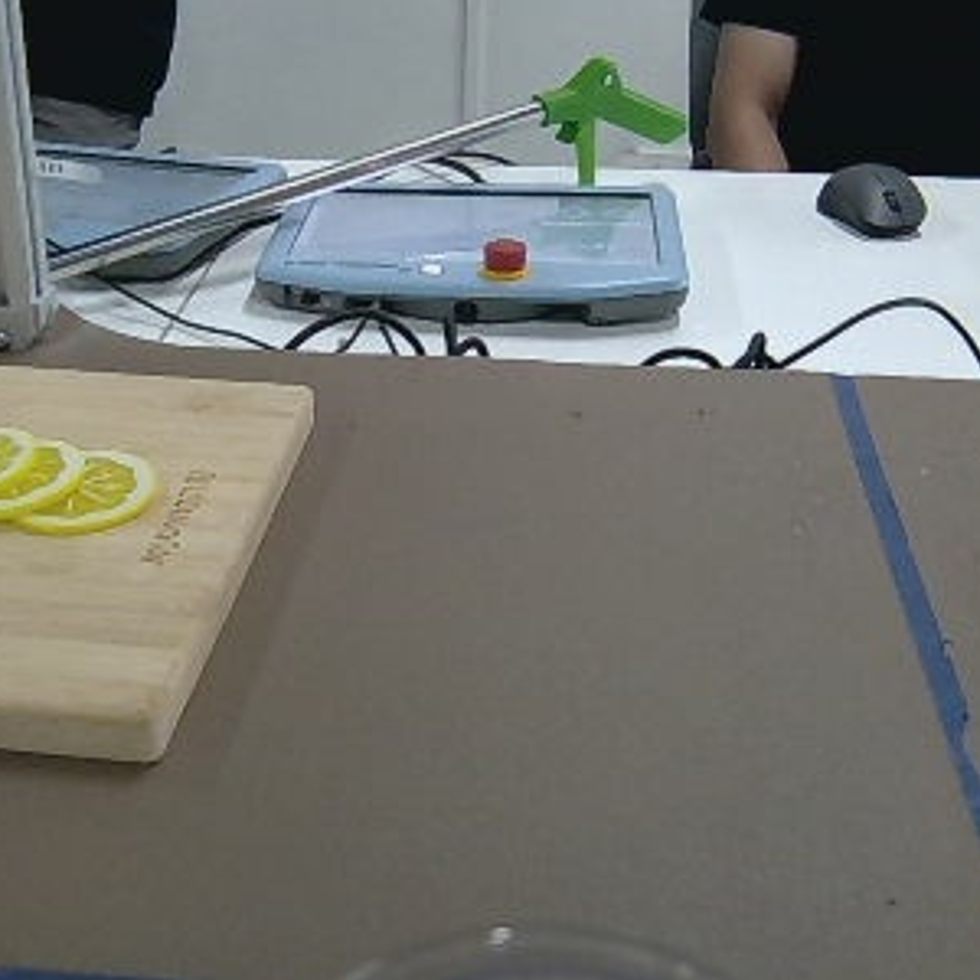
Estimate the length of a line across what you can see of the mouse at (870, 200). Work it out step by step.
Real size ≈ 8.1 cm
Edge pixels: (818, 200), (922, 200)
Size in pixels = 922 - 818 = 104 px
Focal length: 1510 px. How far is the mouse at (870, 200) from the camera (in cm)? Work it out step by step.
Distance = focal length × real size / size in pixels = 1510 × 8.1 / 104 = 117.6 cm
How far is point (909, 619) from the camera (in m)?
0.515
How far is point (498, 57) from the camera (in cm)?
251.8
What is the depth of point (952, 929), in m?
0.386
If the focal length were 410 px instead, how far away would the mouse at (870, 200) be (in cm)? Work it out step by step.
Distance = focal length × real size / size in pixels = 410 × 8.1 / 104 = 31.9 cm
